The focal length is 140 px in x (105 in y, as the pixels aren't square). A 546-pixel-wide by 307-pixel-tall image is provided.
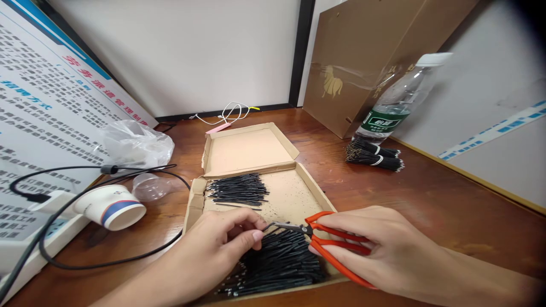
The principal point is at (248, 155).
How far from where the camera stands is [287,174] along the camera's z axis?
0.977ft

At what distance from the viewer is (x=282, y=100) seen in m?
0.604

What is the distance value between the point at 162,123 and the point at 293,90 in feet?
1.933

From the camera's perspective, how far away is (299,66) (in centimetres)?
49.1

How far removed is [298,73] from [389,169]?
0.506 m

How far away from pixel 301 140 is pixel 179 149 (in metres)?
0.377

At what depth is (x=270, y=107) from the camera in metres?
0.613

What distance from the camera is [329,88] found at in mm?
408

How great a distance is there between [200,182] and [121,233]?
168mm

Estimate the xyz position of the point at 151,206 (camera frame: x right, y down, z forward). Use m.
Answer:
(-0.193, 0.135, 0.272)

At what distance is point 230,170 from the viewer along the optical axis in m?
0.303

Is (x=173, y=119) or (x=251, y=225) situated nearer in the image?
(x=251, y=225)

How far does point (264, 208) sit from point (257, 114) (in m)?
0.497

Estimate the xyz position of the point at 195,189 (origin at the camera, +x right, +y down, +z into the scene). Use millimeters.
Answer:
(-104, 86, 264)

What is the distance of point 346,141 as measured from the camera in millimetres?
384

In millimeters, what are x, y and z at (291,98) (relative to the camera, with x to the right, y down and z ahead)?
(183, -323, 589)

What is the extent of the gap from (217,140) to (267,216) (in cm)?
31.0

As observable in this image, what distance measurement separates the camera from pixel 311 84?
1.628 ft

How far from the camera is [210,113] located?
622mm

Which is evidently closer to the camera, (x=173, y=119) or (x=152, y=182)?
(x=152, y=182)

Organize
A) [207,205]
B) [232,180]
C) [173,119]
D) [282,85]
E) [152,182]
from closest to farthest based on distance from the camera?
[207,205] → [232,180] → [152,182] → [282,85] → [173,119]

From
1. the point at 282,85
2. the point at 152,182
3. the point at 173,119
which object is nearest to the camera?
the point at 152,182

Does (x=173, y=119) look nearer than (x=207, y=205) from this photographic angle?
No
